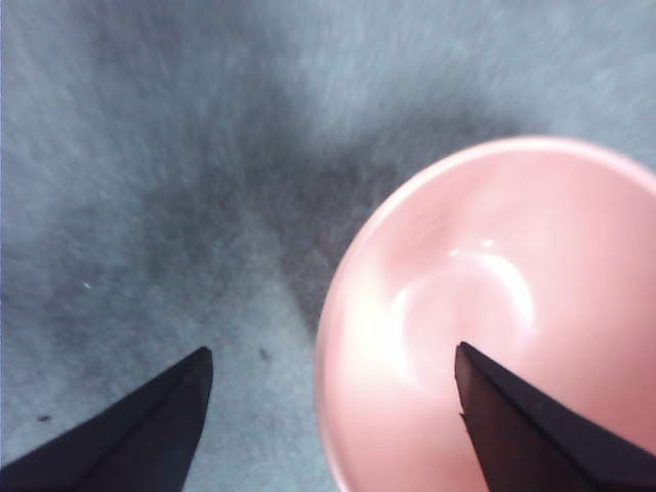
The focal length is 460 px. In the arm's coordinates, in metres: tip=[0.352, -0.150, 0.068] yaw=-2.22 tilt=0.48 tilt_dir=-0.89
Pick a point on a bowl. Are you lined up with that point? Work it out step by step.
Bowl: pixel (514, 250)
Spot straight below the gripper: (339, 358)
Gap right in the picture ~ 0.066 m
Gap up in the picture ~ 0.031 m
Picture right, in the arm's axes = (cos(yaw), sin(yaw)) = (cos(-2.22), sin(-2.22)) = (-0.605, -0.797)
Picture up, in the arm's axes = (-sin(yaw), cos(yaw)) = (0.797, -0.605)
Move = gap right * picture right + gap up * picture up = 0.066 * (-0.605, -0.797) + 0.031 * (0.797, -0.605) = (-0.015, -0.071) m
Goal = tip + move = (0.352, -0.150) + (-0.015, -0.071) = (0.337, -0.221) m
Length of the move = sqrt((-0.015)**2 + (-0.071)**2) = 0.073 m
Lined up (within 0.02 m)? 0.073 >= 0.02, so no
